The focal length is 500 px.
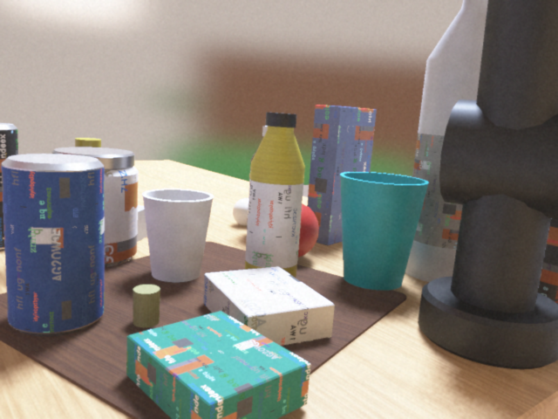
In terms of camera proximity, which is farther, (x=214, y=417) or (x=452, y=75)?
(x=452, y=75)

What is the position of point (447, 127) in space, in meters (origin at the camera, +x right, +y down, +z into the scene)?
(0.123, -0.060, 0.362)

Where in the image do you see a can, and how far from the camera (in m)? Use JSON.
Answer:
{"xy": [53, 242], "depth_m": 0.332}

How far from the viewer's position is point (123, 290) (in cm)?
44.1

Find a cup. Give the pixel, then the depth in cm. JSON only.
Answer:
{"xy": [378, 227], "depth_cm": 46.8}

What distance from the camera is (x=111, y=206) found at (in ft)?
1.585

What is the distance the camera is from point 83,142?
0.591 meters

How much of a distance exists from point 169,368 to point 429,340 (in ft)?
0.711

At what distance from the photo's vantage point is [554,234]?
0.441m

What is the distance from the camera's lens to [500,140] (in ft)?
1.122

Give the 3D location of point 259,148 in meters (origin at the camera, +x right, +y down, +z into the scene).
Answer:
(-0.019, -0.059, 0.480)

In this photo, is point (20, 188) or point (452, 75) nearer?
point (20, 188)

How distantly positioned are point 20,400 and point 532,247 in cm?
34.6

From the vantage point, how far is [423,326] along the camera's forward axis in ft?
1.294

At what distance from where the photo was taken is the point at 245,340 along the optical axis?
0.305 metres

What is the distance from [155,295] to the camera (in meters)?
0.371

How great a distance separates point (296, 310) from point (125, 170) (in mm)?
243

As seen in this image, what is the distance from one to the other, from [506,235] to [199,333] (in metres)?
0.226

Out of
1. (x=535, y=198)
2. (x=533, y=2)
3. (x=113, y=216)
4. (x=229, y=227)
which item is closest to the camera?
(x=533, y=2)

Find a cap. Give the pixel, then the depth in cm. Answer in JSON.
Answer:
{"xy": [146, 305], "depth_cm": 36.9}
